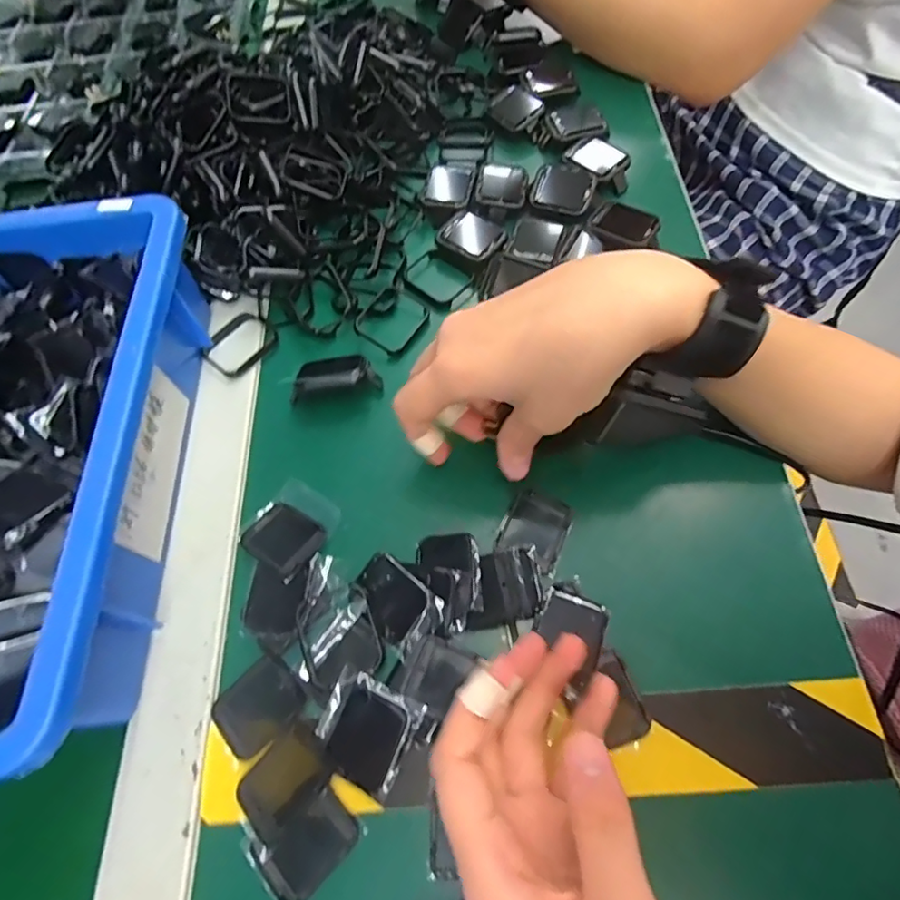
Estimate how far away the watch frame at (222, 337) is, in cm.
34.8
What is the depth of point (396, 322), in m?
0.34
